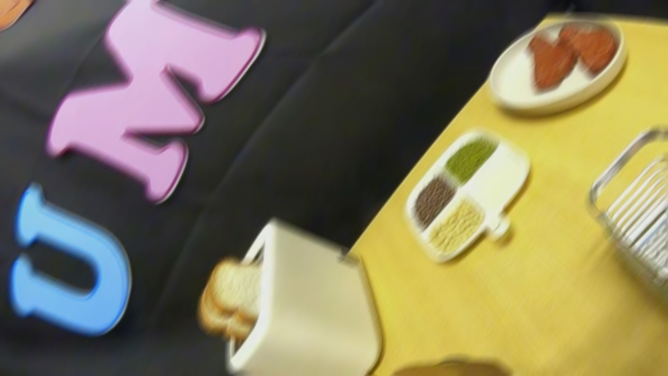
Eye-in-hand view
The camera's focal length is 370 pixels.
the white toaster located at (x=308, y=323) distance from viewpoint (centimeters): 34.1
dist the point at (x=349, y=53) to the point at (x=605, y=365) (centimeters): 61.6
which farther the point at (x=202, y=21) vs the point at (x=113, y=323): point at (x=113, y=323)
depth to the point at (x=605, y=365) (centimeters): 16.0
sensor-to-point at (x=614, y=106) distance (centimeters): 27.2
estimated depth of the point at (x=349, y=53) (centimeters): 59.7
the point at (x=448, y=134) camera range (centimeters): 52.9
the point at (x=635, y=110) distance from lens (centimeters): 24.6
